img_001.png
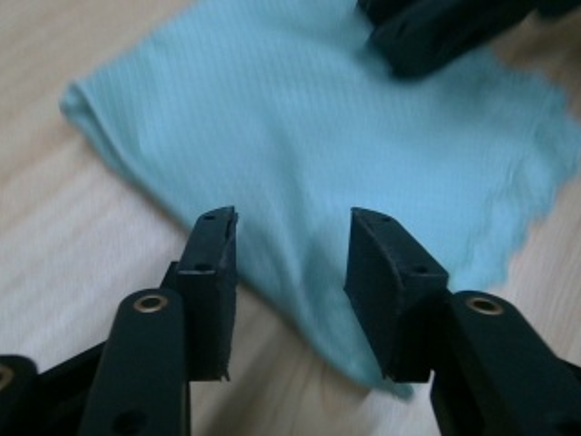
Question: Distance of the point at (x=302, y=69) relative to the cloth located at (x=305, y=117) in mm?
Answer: 17

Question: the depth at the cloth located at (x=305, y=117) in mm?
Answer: 133

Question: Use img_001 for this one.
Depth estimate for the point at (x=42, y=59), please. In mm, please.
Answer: 131

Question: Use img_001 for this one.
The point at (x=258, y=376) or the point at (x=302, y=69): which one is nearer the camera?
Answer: point at (x=258, y=376)

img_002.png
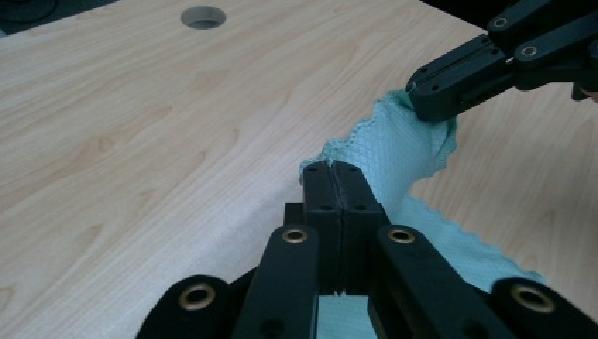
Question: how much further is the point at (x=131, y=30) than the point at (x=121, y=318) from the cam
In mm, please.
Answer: 151

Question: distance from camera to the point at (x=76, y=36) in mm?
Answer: 301

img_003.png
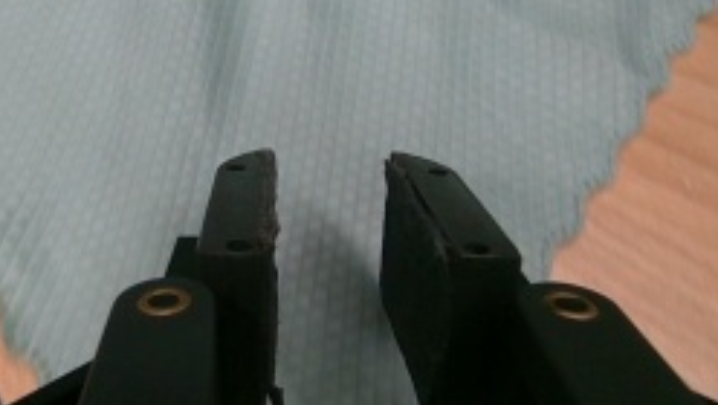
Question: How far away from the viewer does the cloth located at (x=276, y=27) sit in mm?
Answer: 138

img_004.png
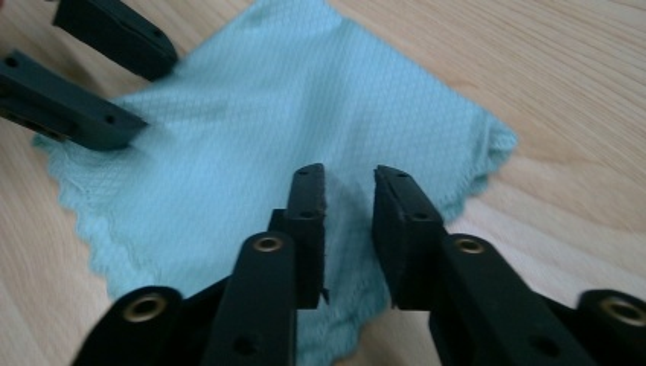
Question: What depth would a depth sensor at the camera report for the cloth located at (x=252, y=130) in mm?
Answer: 129

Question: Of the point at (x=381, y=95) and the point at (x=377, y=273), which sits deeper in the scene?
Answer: point at (x=381, y=95)

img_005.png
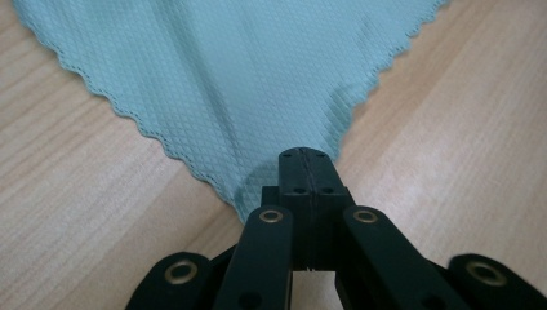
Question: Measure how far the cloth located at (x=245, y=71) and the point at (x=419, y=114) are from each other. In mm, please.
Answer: 83

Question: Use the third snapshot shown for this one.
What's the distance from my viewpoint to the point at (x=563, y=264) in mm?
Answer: 122

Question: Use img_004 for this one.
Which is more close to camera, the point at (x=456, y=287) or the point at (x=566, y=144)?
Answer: point at (x=456, y=287)

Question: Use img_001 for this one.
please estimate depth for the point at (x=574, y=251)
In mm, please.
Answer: 134

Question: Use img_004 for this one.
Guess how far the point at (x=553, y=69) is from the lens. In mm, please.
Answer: 139

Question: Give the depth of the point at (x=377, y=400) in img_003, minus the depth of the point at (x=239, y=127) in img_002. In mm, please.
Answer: -146

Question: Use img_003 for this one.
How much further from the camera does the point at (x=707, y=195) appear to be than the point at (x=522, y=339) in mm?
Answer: 61

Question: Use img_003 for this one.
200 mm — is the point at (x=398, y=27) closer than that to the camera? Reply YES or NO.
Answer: YES.

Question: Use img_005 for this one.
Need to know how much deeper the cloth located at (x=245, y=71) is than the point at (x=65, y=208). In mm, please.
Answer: 24

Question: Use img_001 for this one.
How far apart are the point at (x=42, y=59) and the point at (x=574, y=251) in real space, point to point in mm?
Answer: 190

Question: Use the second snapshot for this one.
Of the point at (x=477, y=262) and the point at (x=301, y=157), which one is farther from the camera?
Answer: point at (x=301, y=157)

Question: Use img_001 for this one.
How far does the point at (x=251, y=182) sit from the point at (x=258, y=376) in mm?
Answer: 53

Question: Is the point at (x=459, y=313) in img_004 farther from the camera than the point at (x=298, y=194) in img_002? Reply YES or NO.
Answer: NO.

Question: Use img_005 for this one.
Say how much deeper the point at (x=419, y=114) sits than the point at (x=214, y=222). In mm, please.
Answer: 22

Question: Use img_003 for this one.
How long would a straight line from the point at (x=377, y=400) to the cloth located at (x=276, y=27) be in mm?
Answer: 81

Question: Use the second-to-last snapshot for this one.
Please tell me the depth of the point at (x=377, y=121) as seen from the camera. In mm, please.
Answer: 119

